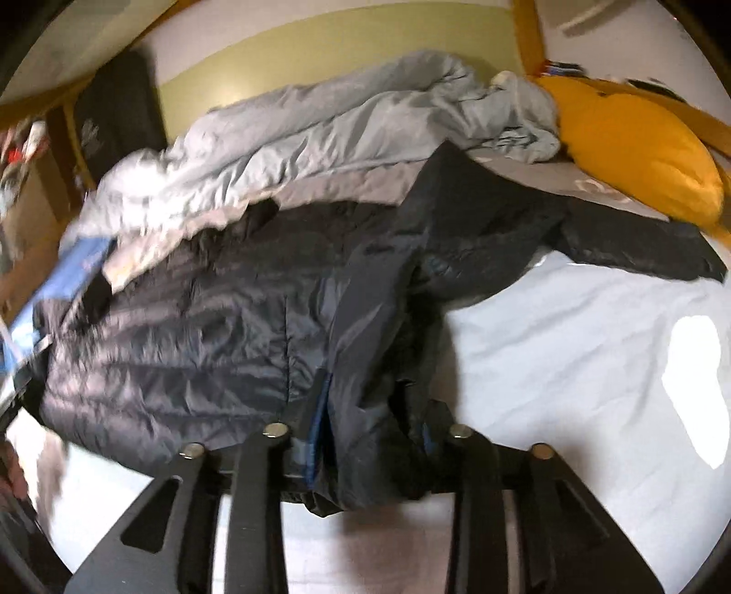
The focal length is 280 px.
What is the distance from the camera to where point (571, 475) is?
0.05 metres

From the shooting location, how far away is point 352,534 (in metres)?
0.11

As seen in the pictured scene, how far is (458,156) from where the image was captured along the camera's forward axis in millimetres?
258

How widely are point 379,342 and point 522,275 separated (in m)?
0.17

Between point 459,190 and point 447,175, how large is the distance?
0.78 inches

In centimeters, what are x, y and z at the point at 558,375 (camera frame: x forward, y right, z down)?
(14.2, 12.1, 4.4)

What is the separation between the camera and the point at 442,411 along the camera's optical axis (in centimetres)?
8.7

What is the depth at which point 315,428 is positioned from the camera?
3.19 inches

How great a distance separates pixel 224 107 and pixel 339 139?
15.38 inches

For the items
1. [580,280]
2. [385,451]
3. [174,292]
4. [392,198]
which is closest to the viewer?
[385,451]

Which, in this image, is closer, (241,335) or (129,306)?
(241,335)

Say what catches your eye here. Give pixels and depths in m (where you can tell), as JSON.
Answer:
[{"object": "white sheet", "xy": [571, 365], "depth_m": 0.143}, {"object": "orange pillow", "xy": [640, 137]}]

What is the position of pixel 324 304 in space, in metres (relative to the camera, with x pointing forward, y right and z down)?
(0.226, -0.032, -0.001)

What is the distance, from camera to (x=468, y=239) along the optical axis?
216 mm

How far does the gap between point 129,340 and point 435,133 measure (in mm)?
696

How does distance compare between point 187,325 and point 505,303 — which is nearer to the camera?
point 505,303

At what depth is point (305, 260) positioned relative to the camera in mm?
294

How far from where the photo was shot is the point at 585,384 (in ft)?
0.42
